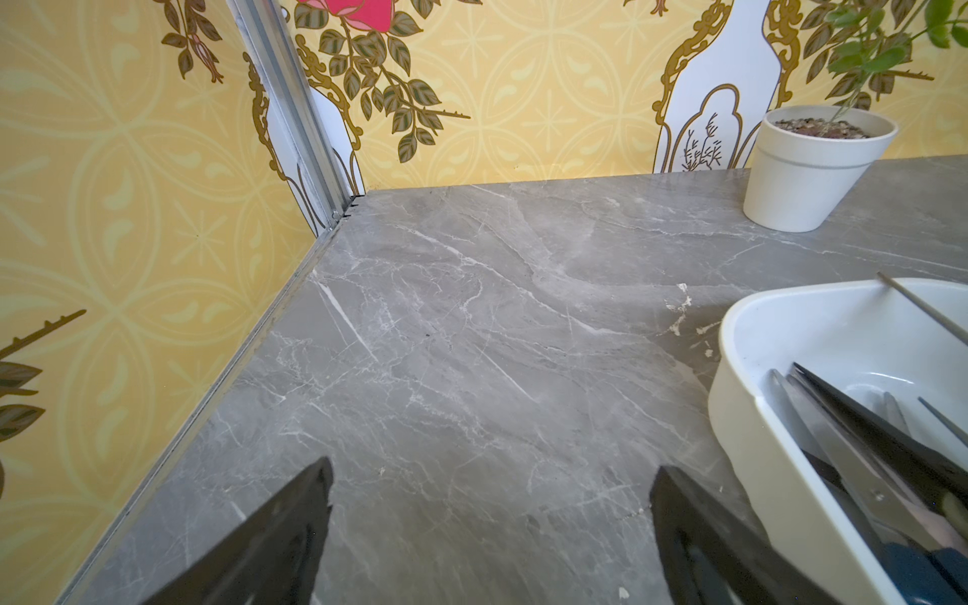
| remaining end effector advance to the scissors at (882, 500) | 1.3 in |
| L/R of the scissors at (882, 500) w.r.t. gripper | right |
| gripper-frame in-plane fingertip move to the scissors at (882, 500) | right by 6.9 in / down by 2.2 in |
